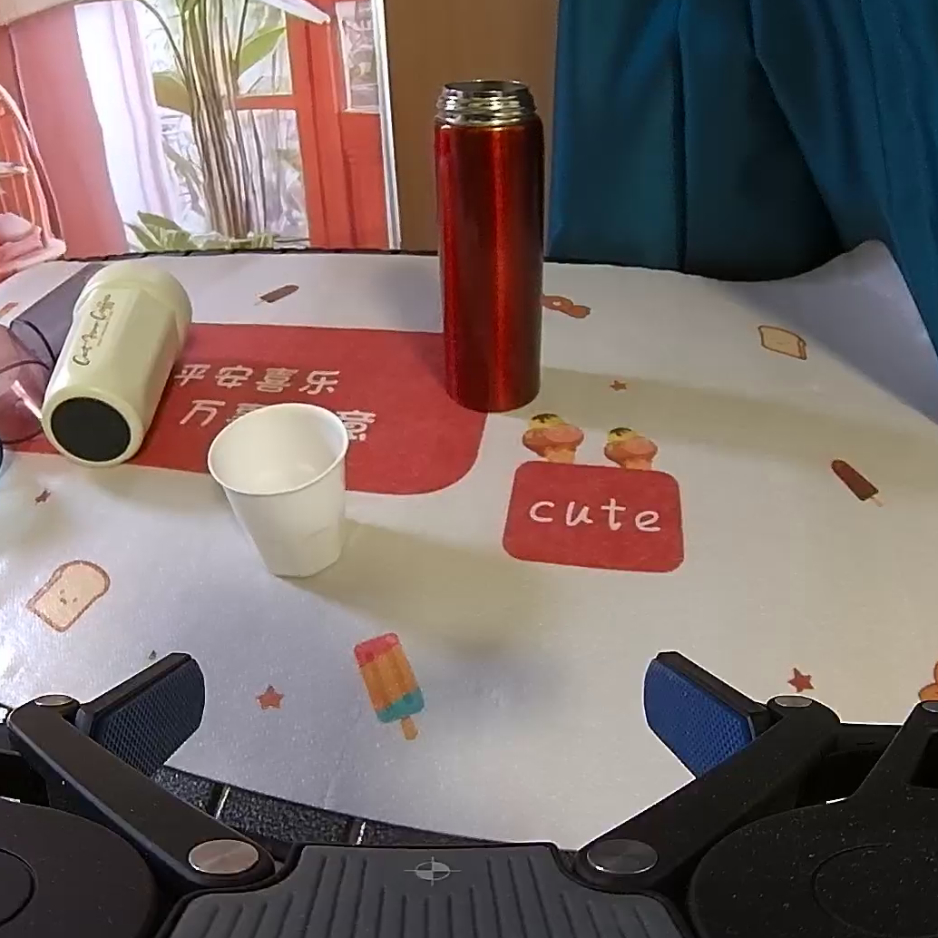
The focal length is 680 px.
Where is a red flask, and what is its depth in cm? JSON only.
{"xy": [491, 245], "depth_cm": 35.7}
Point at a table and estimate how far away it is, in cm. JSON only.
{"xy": [774, 637], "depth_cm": 28.5}
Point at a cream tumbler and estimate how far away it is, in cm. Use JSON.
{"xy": [116, 362], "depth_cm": 37.8}
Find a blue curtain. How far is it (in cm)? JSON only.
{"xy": [774, 44], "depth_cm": 34.3}
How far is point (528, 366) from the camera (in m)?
0.412
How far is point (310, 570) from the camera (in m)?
0.331
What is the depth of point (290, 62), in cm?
67.9
